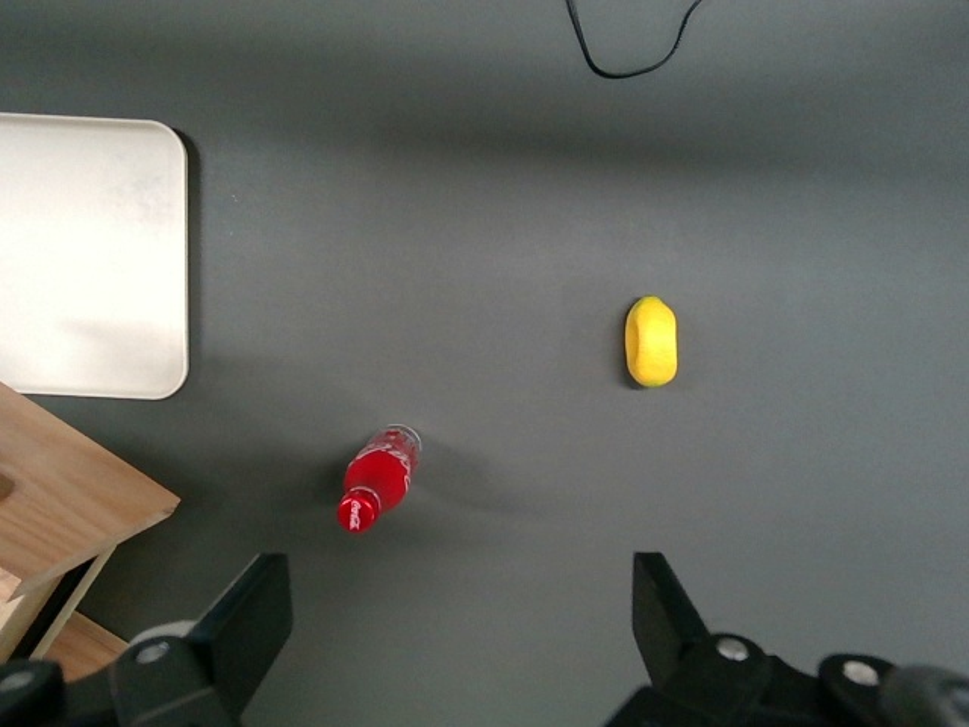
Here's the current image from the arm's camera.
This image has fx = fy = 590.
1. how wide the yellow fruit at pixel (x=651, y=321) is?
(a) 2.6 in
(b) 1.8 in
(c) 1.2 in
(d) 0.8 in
(b) 1.8 in
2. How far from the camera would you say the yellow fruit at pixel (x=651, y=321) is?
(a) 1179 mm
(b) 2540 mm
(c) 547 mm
(c) 547 mm
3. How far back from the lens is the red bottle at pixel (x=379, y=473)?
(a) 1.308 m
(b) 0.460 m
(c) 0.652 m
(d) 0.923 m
(b) 0.460 m
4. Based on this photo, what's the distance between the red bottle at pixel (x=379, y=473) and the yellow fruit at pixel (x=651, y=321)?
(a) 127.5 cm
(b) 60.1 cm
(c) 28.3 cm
(c) 28.3 cm
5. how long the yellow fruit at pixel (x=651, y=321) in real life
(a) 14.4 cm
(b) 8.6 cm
(b) 8.6 cm
